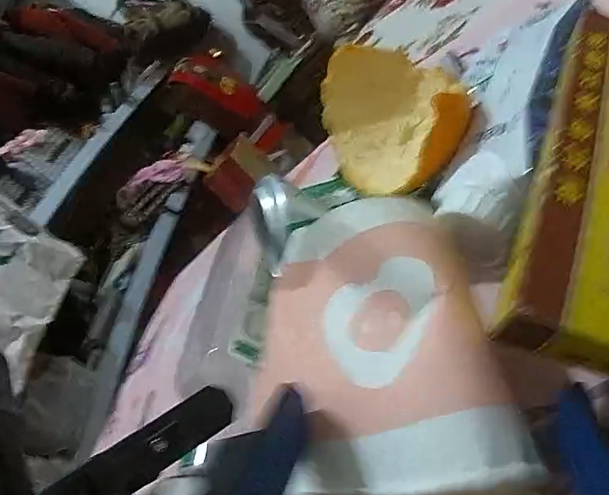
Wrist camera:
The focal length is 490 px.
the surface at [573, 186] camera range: 11 centimetres.
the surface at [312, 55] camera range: 187 centimetres.
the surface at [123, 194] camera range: 169 centimetres.
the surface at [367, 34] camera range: 115 centimetres.
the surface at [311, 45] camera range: 192 centimetres.
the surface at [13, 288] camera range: 97 centimetres.
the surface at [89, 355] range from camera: 114 centimetres.
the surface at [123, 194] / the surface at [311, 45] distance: 94 centimetres.
